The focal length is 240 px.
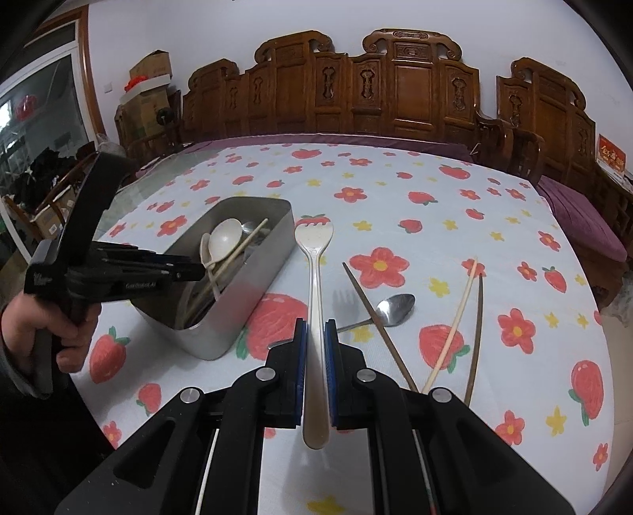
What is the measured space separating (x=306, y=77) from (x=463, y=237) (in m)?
1.340

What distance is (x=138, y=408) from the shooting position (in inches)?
6.48

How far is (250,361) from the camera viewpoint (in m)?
0.206

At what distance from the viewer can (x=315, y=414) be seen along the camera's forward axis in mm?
92

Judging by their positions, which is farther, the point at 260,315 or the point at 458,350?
the point at 260,315

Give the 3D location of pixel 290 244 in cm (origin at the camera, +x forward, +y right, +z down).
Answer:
(30.1, -3.0, -2.9)

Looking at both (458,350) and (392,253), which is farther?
(392,253)

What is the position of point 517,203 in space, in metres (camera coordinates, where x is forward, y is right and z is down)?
(0.366, 0.423, -0.134)

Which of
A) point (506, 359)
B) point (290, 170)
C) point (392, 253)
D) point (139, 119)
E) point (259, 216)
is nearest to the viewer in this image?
point (506, 359)

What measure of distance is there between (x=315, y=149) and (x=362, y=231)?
414 millimetres

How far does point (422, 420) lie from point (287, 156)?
0.651 metres

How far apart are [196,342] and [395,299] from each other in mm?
184

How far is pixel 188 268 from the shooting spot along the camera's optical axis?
21.3cm

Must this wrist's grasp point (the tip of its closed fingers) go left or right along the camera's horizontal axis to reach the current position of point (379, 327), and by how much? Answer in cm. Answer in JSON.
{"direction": "right", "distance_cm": 5.9}

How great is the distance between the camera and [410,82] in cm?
89.9

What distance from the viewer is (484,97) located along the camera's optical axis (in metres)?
0.784

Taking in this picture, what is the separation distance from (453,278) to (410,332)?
3.73 inches

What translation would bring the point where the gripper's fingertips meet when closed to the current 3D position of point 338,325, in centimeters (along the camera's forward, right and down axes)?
(9.7, 2.1, 1.9)

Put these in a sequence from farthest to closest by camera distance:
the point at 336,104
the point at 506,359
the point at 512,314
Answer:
the point at 336,104 > the point at 512,314 > the point at 506,359

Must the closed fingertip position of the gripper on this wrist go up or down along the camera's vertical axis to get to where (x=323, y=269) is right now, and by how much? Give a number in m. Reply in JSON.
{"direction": "up", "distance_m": 0.033}

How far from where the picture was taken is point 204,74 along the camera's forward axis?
1.273 m

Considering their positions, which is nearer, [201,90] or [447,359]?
[447,359]

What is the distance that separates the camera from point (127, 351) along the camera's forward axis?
214 millimetres

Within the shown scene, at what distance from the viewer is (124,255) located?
0.182 meters

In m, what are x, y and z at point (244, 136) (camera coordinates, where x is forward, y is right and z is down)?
(1.416, -0.471, -0.874)

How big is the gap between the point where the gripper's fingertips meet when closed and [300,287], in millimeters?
139

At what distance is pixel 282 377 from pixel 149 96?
2.263 metres
